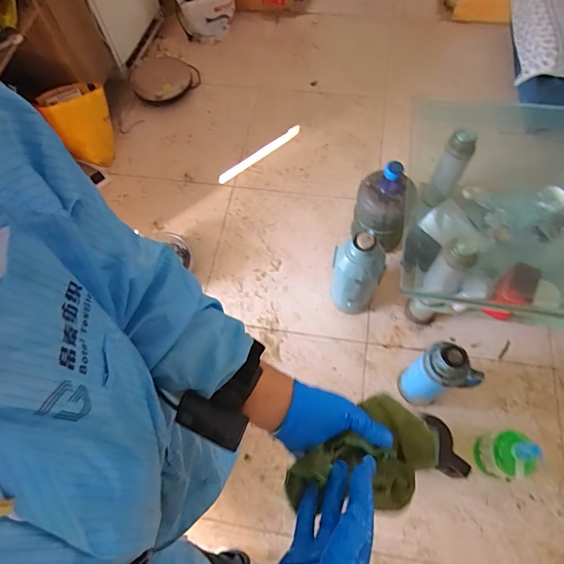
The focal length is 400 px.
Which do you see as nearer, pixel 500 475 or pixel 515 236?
pixel 500 475

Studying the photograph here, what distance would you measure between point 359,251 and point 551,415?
856 mm

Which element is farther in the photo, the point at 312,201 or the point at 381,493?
the point at 312,201

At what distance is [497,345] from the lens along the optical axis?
1.441 m

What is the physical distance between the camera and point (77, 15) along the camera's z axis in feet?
5.381

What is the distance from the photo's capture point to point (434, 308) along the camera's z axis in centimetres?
130.4

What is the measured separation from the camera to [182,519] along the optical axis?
463mm

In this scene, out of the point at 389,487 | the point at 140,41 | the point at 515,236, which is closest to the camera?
the point at 389,487

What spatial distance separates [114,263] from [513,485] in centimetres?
139.9

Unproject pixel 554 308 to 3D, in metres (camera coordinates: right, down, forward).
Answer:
(0.679, 0.065, 1.002)

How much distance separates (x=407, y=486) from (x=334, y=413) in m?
0.134

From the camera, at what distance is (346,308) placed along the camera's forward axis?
1442mm

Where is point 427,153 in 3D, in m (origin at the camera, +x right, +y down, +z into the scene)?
(0.660, -0.583, 1.826)

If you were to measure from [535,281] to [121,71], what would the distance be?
2157mm

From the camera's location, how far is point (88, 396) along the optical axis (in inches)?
8.60

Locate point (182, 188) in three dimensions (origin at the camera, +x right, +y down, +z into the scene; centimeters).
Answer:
(-45.1, -42.3, 182.6)

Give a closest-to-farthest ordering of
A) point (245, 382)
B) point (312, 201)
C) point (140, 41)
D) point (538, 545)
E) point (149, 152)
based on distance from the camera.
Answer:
point (245, 382)
point (538, 545)
point (312, 201)
point (149, 152)
point (140, 41)

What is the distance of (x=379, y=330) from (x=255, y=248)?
59.0 cm

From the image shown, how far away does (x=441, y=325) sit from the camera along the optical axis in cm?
145.2

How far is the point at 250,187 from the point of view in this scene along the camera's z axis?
177.4cm

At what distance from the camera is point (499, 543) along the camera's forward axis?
1.162m

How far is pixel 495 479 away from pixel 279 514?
67.1cm

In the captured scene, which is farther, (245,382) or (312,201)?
(312,201)
